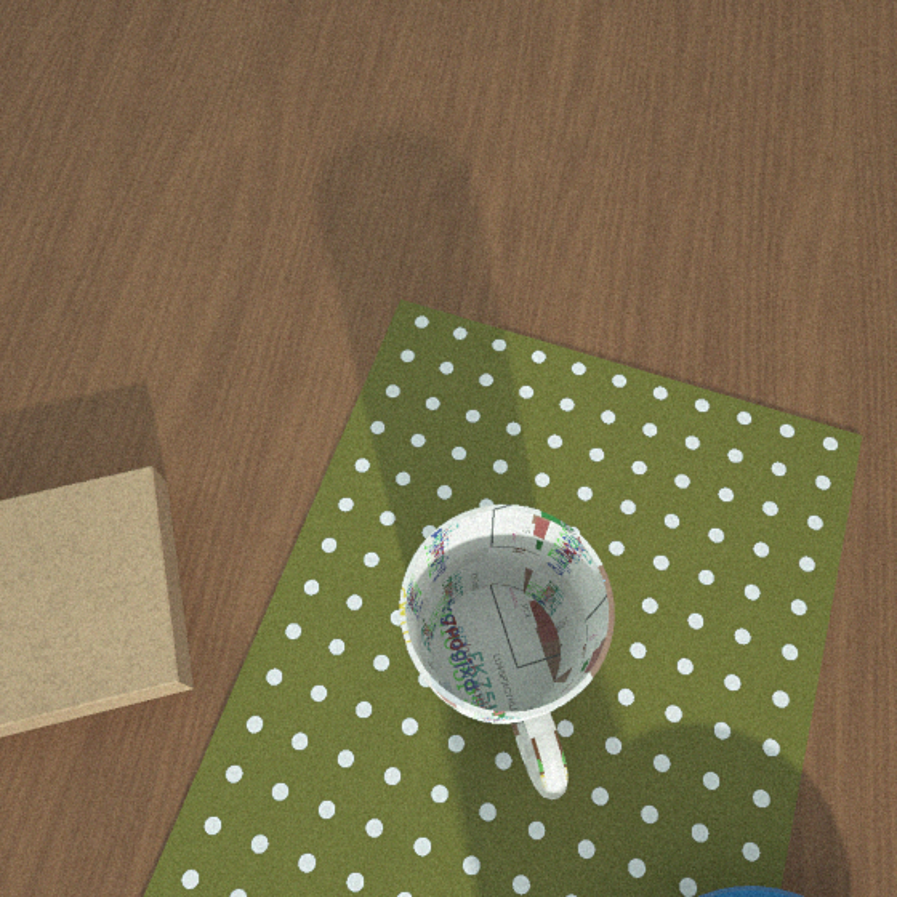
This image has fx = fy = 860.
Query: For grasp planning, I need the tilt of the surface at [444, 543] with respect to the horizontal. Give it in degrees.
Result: 87
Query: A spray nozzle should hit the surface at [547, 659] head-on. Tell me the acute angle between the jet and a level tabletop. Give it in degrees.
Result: 90
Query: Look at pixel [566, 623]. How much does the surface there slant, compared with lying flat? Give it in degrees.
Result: 84
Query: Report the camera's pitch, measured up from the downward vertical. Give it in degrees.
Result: 23
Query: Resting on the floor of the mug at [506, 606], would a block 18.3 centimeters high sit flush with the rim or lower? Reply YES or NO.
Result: NO.
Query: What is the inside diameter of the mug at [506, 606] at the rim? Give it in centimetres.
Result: 7.2
